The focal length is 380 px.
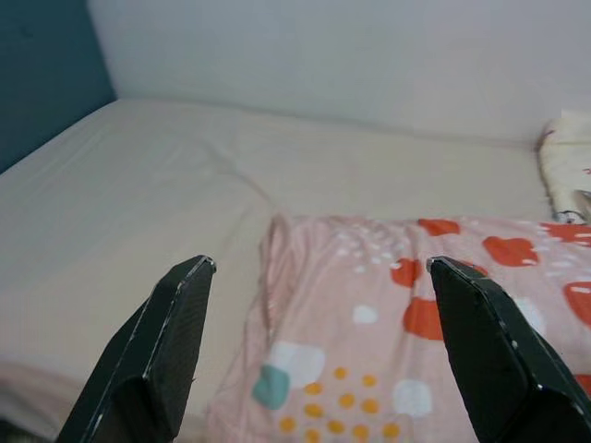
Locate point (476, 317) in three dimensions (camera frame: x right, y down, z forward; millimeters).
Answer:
(40, 22, 84)

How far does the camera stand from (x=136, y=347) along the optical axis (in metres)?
0.070

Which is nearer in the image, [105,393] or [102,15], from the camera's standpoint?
[105,393]

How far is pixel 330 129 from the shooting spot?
1.002m

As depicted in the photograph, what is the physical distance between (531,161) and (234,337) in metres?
0.796

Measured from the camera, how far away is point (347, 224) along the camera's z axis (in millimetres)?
548

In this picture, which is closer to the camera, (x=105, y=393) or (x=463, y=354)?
(x=105, y=393)

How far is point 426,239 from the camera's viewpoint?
49.2 cm

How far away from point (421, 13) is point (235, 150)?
0.527 metres

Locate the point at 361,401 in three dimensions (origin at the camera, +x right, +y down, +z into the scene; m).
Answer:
(0.062, 0.181, 0.371)

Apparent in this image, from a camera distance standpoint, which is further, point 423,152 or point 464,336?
point 423,152

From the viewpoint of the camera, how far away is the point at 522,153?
36.13 inches

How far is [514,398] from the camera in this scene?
6.9cm

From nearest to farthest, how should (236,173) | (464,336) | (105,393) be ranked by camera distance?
1. (105,393)
2. (464,336)
3. (236,173)

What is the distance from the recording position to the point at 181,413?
0.082 metres

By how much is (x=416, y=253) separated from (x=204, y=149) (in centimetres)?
62.6

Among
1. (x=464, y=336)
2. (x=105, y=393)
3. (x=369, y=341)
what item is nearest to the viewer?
(x=105, y=393)

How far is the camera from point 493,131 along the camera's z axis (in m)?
0.966

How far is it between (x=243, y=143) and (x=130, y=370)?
0.911 m

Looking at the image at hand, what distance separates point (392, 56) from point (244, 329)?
0.731 metres

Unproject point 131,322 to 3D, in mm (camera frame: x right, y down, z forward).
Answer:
(-34, 21, 76)

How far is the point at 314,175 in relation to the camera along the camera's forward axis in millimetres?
847

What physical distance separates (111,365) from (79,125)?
1.156 metres
